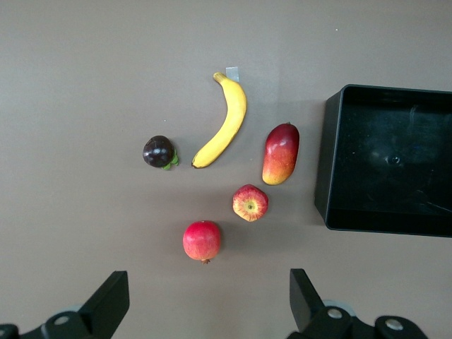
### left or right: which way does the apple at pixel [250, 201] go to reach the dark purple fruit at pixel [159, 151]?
Left.

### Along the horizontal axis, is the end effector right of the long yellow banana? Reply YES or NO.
YES.

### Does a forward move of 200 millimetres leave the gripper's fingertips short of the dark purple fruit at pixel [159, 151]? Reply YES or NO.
YES.

